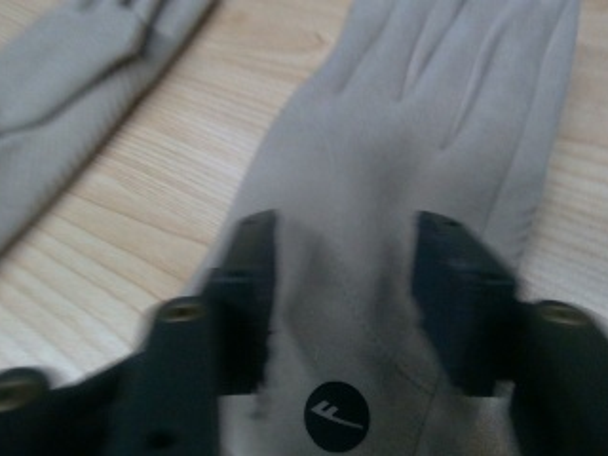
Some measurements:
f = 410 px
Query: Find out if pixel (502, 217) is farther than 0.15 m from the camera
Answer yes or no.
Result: No
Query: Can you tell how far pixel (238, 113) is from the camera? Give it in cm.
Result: 16 cm
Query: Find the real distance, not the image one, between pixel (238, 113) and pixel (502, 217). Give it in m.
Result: 0.10 m
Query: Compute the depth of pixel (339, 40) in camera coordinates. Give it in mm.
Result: 166 mm
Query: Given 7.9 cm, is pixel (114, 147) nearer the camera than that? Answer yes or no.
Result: No
